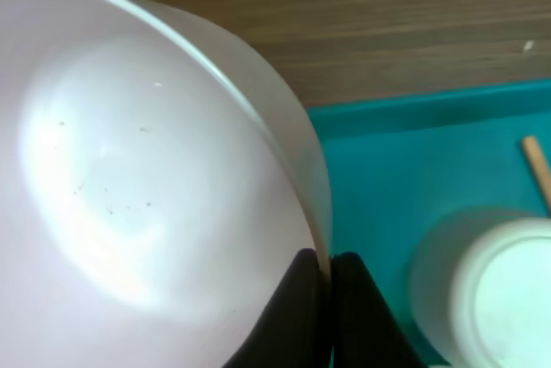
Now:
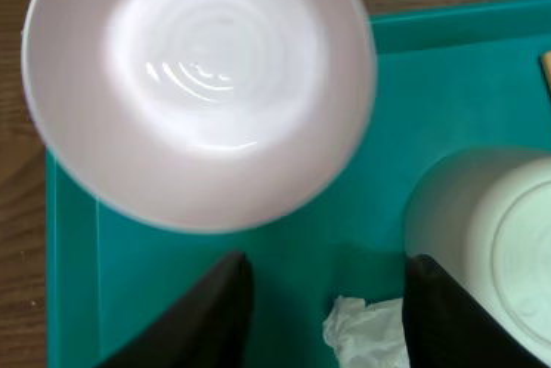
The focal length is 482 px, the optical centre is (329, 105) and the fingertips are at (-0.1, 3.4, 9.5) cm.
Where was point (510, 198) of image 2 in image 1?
[483, 257]
